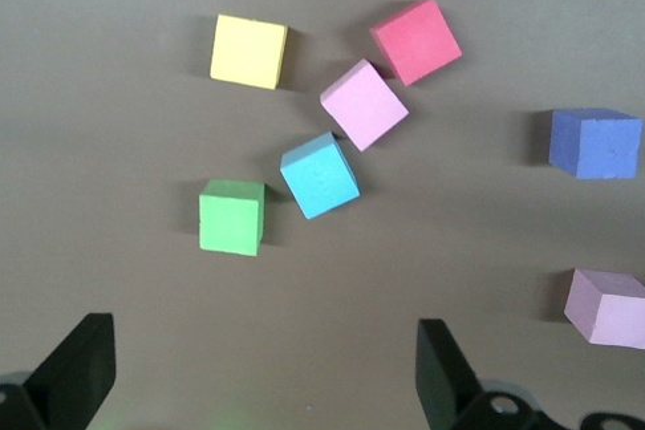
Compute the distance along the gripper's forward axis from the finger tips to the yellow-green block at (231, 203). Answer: Approx. 14 inches.
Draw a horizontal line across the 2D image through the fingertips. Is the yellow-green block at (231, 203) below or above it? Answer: Above.
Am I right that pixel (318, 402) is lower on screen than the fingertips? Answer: Yes.
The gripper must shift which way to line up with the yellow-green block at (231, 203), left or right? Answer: Left.
